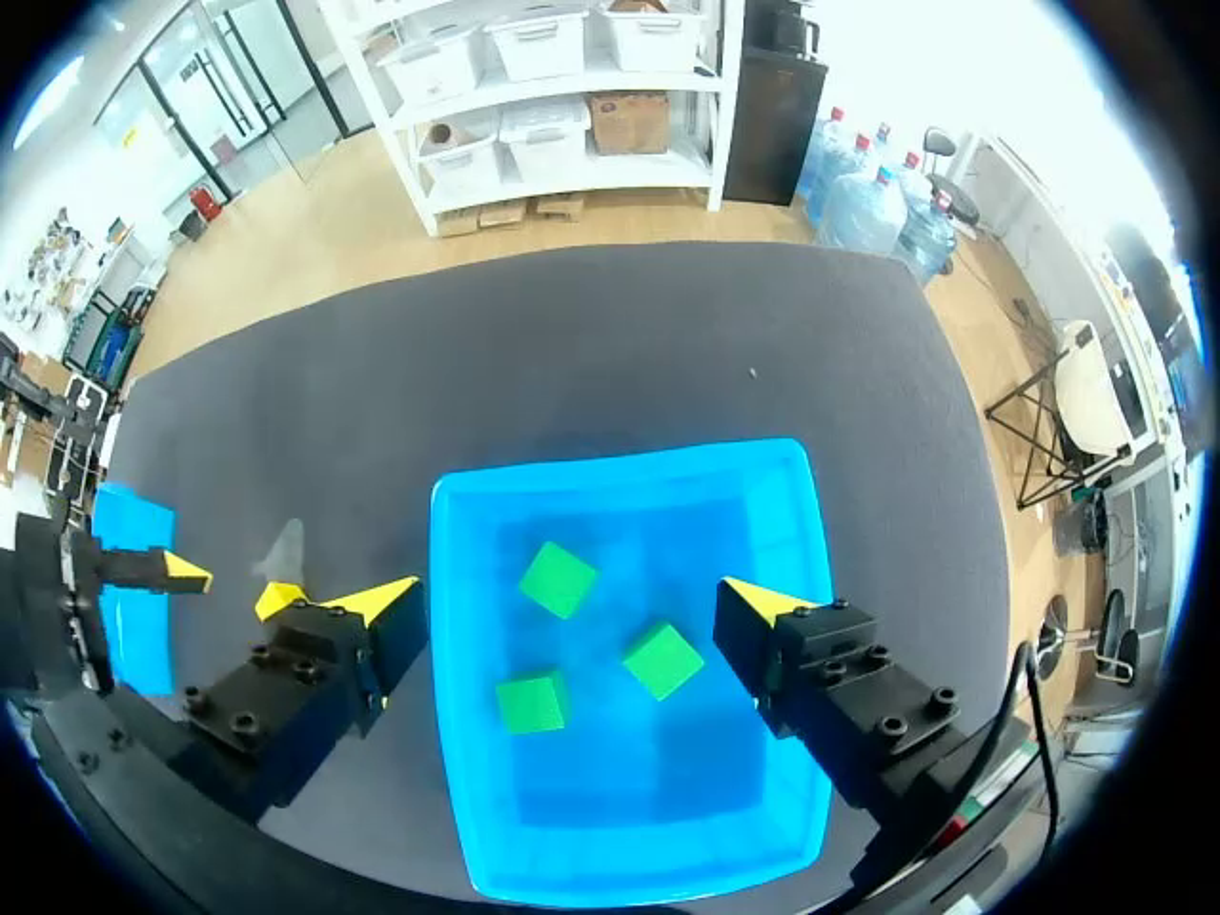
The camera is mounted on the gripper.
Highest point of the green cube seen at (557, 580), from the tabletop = 2.8 cm
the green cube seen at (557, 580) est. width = 3.3 cm
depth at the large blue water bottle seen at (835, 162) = 89.8 cm
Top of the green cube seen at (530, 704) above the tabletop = 3.3 cm
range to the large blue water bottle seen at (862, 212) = 83.2 cm
